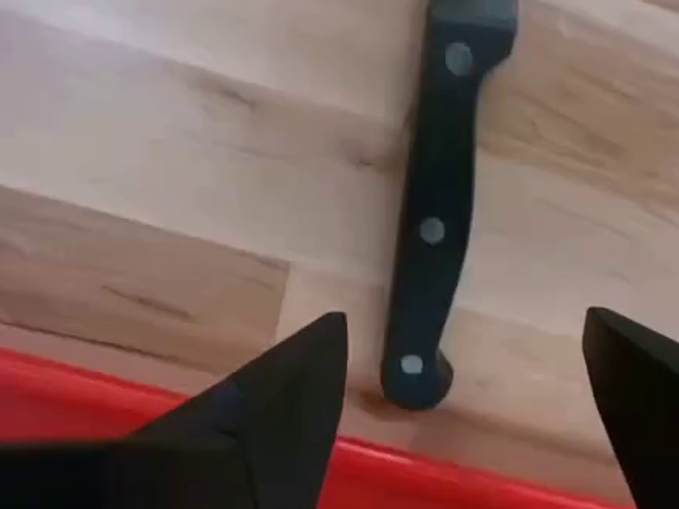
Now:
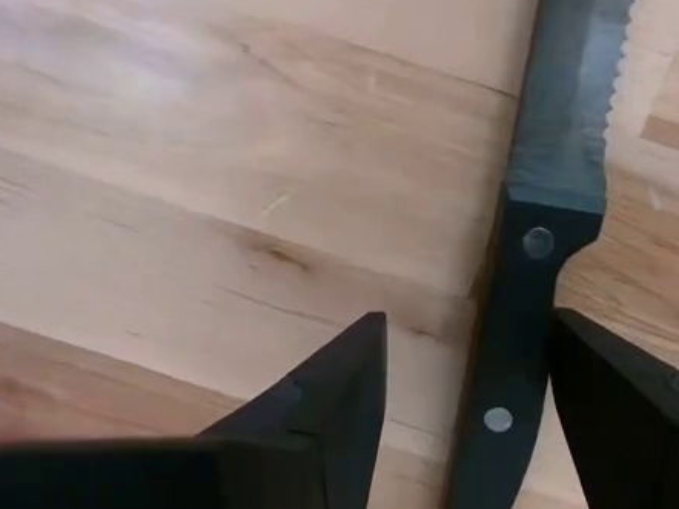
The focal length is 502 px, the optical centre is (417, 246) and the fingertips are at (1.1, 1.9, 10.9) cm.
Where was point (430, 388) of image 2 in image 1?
[373, 214]
